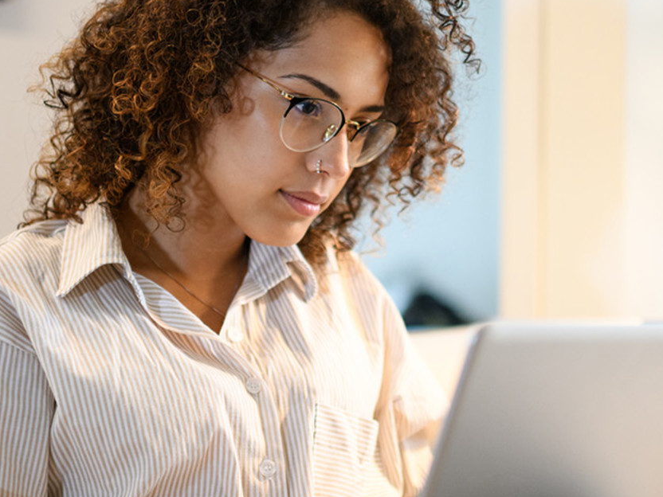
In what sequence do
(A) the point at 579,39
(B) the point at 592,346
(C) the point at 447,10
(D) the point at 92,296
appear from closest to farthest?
(B) the point at 592,346
(D) the point at 92,296
(C) the point at 447,10
(A) the point at 579,39

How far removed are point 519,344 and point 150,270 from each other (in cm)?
52

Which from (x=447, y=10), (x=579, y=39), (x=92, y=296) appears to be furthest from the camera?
(x=579, y=39)

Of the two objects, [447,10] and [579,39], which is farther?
[579,39]

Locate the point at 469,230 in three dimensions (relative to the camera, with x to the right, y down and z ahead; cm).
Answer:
(36, -5, 272)

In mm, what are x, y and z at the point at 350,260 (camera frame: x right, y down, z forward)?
(25, 16, 1335)

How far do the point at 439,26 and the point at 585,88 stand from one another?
1263mm

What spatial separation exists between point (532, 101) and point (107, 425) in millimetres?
1713

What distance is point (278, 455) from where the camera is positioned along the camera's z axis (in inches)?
41.5

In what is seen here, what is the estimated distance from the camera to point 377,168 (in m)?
1.35

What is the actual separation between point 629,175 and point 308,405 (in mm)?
1579

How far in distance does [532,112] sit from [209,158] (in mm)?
1502

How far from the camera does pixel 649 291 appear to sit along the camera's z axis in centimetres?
250

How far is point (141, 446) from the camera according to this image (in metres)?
0.99

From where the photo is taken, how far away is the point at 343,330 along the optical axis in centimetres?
121

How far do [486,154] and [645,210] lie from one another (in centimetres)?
44

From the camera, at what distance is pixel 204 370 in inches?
40.5

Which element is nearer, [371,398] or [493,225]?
[371,398]

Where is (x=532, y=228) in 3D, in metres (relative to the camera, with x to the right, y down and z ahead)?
(0.49, -0.05, 2.51)

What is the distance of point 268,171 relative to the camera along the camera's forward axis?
108 cm

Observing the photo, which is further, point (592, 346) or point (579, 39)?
point (579, 39)

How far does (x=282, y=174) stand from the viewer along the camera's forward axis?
1079mm

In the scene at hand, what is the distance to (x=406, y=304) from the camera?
8.94ft
